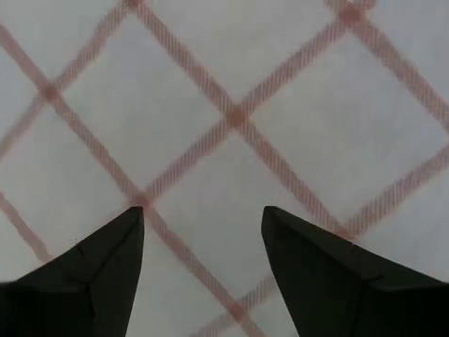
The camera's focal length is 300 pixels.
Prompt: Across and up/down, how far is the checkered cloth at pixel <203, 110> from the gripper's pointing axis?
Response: 0.1 cm to the left, then 3.2 cm up

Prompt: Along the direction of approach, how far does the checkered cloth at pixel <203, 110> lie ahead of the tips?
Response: 4.3 cm

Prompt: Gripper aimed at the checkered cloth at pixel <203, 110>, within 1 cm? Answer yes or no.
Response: no

